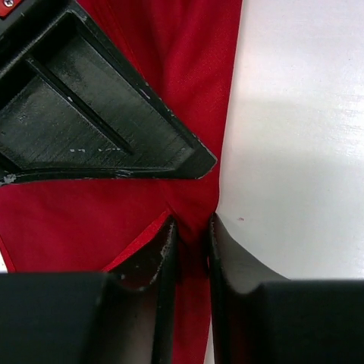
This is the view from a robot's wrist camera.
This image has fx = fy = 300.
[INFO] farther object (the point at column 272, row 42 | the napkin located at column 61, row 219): The napkin located at column 61, row 219
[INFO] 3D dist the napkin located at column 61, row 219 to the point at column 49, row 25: 14.3 cm
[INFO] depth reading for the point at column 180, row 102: 14.7 cm
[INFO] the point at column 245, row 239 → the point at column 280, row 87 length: 7.3 cm
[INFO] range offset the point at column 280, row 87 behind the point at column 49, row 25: 3.5 cm
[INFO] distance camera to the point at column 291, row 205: 13.3 cm
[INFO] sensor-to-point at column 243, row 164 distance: 14.3 cm
